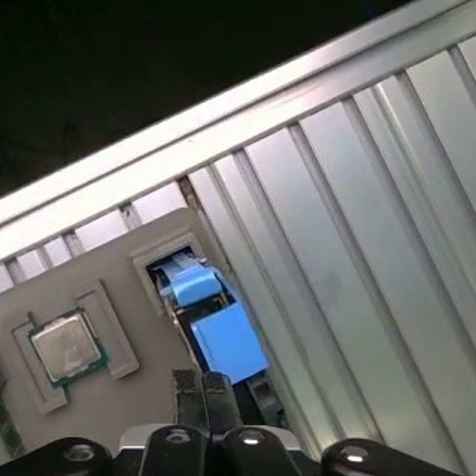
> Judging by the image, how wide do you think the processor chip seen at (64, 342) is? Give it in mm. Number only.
33
